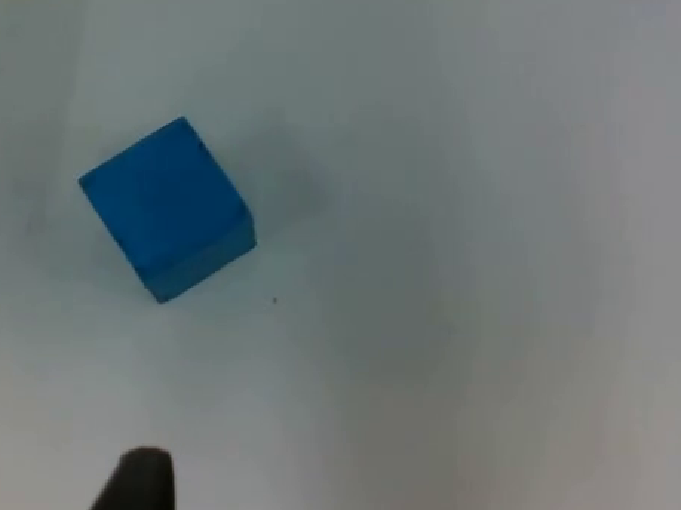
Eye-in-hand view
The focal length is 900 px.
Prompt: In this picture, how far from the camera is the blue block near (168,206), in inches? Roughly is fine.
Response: Around 13 in.

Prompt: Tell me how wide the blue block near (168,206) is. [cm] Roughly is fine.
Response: That'd be about 5 cm.

